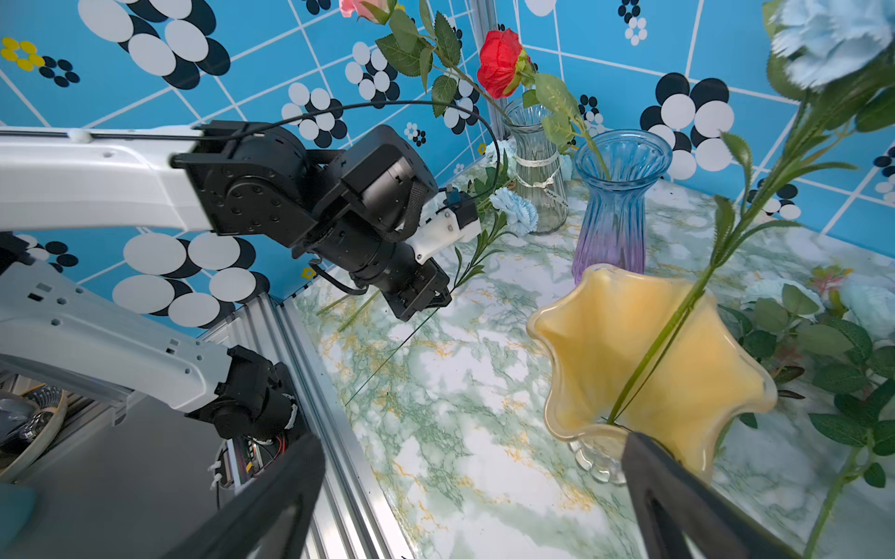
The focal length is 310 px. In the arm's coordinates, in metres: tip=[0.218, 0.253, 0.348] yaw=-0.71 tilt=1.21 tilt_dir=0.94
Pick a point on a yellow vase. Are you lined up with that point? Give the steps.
Yellow vase: pixel (598, 329)
Where the gripper would land if lowered straight down: (526, 543)
Offset right in the picture ≈ 0.087 m
Offset up in the picture ≈ 0.125 m
Picture right, in the arm's axes = (cos(yaw), sin(yaw)) = (cos(-0.71), sin(-0.71)) = (0.758, -0.652)
Picture up, in the arm's axes = (-sin(yaw), cos(yaw)) = (0.652, 0.758)
Move = offset right × picture right + offset up × picture up = 0.087 × (0.758, -0.652) + 0.125 × (0.652, 0.758) = (0.147, 0.038) m
Target = tip + move = (0.218, 0.253) + (0.147, 0.038) = (0.365, 0.291) m
Length of the move = √(0.147² + 0.038²) = 0.152 m
Lined up (within 0.02 m)? 0.152 ≥ 0.02, so no
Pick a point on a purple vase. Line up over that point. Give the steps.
Purple vase: pixel (635, 152)
Where the gripper would land if lowered straight down: (526, 543)
Offset right in the picture ≈ 0.177 m
Offset up in the picture ≈ 0.322 m
Picture right, in the arm's axes = (cos(yaw), sin(yaw)) = (cos(-0.71), sin(-0.71)) = (0.758, -0.652)
Picture up, in the arm's axes = (-sin(yaw), cos(yaw)) = (0.652, 0.758)
Move = offset right × picture right + offset up × picture up = 0.177 × (0.758, -0.652) + 0.322 × (0.652, 0.758) = (0.344, 0.129) m
Target = tip + move = (0.218, 0.253) + (0.344, 0.129) = (0.562, 0.382) m
Length of the move = √(0.344² + 0.129²) = 0.367 m
Lined up before moving (within 0.02 m)? 0.367 ≥ 0.02, so no
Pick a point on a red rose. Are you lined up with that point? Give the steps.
Red rose: pixel (501, 55)
Where the gripper would land if lowered straight down: (526, 543)
Offset right in the picture ≈ 0.037 m (measured parallel to the ground, though from here the point appears left of the landing spot)
Offset up in the picture ≈ 0.437 m
Picture right, in the arm's axes = (cos(yaw), sin(yaw)) = (cos(-0.71), sin(-0.71)) = (0.758, -0.652)
Picture up, in the arm's axes = (-sin(yaw), cos(yaw)) = (0.652, 0.758)
Move = offset right × picture right + offset up × picture up = 0.037 × (0.758, -0.652) + 0.437 × (0.652, 0.758) = (0.313, 0.307) m
Target = tip + move = (0.218, 0.253) + (0.313, 0.307) = (0.531, 0.560) m
Length of the move = √(0.313² + 0.307²) = 0.438 m
Lined up (within 0.02 m)? 0.438 ≥ 0.02, so no
